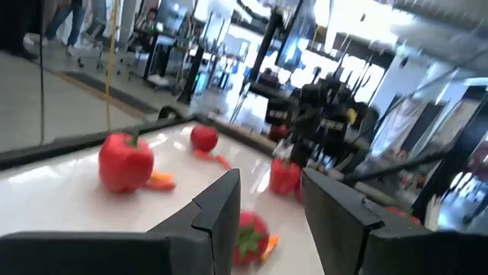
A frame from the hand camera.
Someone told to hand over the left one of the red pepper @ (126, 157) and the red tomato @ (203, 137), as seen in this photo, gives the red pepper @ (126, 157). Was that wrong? No
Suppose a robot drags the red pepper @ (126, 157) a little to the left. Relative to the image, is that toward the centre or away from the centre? Away from the centre
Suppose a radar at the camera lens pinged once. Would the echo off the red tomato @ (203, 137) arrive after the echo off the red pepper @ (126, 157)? Yes
